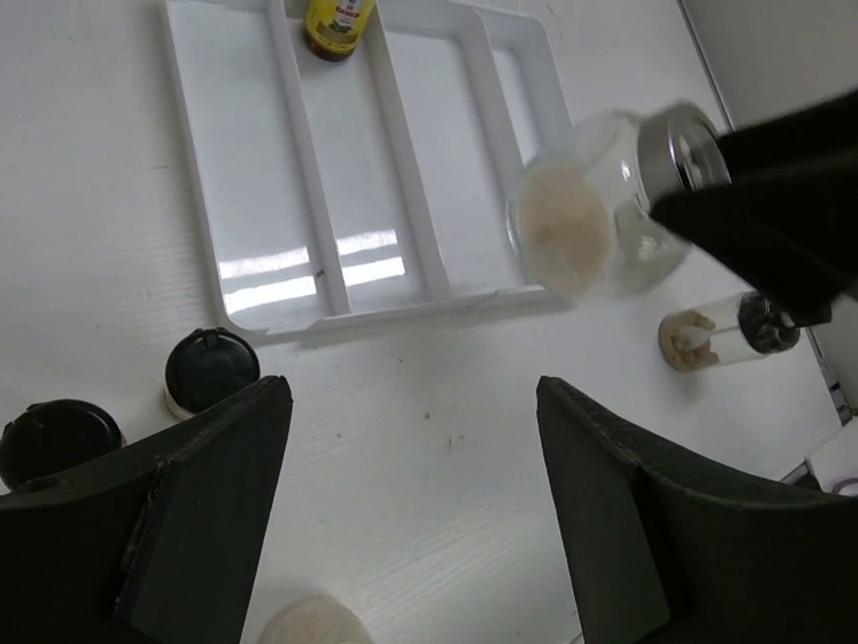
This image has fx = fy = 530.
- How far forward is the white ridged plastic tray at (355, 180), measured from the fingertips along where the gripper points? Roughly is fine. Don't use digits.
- twenty-seven centimetres
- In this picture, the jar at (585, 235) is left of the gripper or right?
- right
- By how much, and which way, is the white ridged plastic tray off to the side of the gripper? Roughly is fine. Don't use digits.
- left by five centimetres
